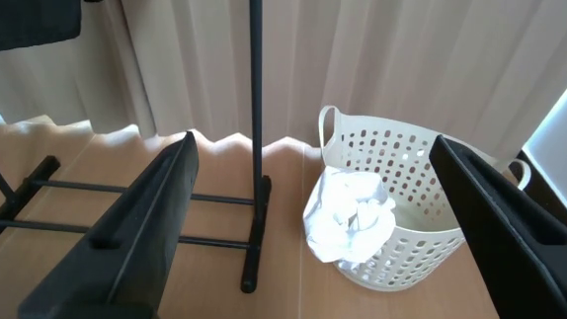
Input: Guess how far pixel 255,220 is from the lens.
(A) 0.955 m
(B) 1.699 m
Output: A
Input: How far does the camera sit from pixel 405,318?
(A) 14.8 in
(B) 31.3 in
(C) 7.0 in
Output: B
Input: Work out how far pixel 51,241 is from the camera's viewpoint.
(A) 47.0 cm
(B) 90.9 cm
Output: B
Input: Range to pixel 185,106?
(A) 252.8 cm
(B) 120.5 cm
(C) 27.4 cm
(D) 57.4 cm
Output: B
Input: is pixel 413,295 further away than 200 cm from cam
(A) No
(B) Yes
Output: A
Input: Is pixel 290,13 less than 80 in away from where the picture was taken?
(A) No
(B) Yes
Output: B
